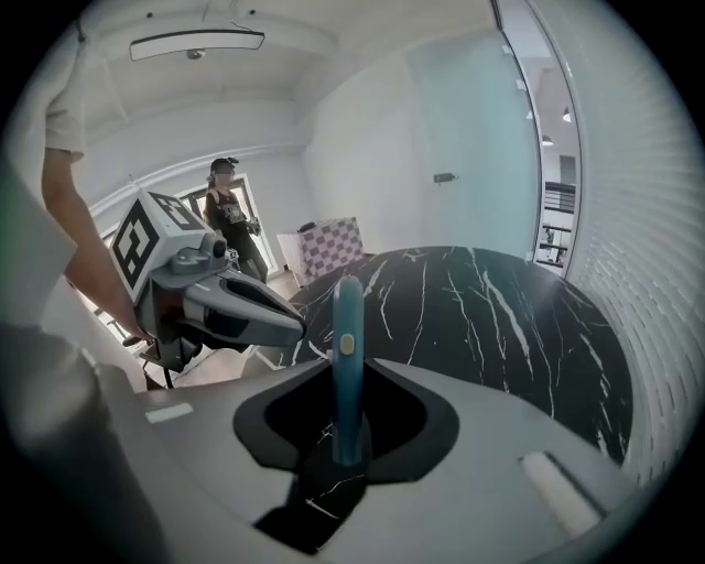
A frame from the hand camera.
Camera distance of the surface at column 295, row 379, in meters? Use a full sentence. Measured from the camera, the surface at column 295, row 379 is 0.074 m away.
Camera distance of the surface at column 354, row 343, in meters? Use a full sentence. Measured from the camera, the surface at column 354, row 343 is 0.088 m away.
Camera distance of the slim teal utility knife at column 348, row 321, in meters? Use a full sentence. Measured from the camera, the slim teal utility knife at column 348, row 321 is 0.090 m away.
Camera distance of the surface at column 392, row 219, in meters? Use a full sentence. Measured from the camera, the surface at column 392, row 219 is 1.920 m away.
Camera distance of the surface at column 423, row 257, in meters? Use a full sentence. Measured from the camera, the surface at column 423, row 257 is 0.563 m away.
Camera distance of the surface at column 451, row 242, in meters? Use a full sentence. Measured from the camera, the surface at column 451, row 242 is 1.541 m away.
